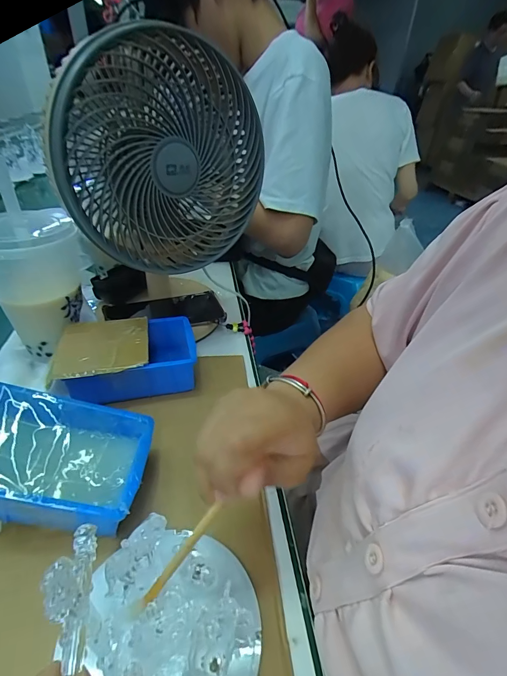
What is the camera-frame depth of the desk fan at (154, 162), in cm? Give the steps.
Opposite edges: (154, 20), (154, 272)
Real span across the view ≈ 27.3 cm
Apparent span = 272 - 20 = 252 px
Focal length ≈ 350 px
Distance from the camera = focal length · real span / apparent span = 350 · 27.3 / 252 = 37.9 cm
